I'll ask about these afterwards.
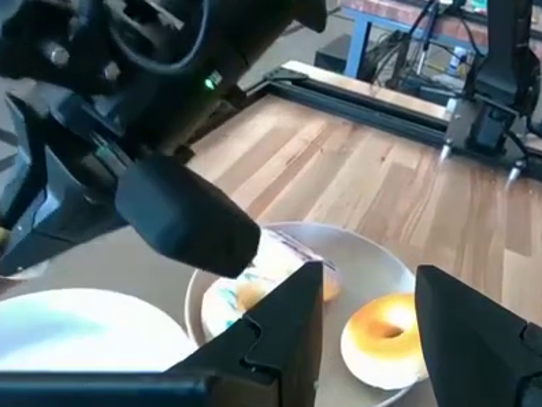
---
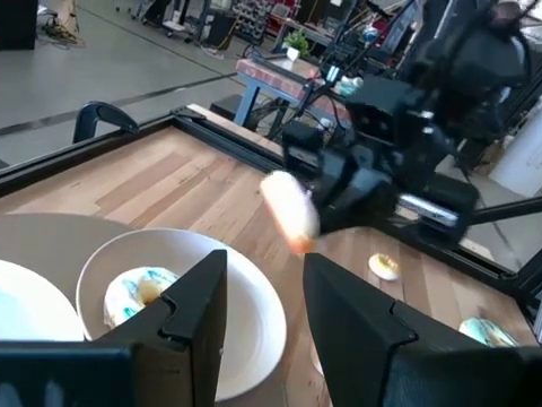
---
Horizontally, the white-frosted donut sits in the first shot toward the right.
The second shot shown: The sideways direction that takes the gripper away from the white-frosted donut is right.
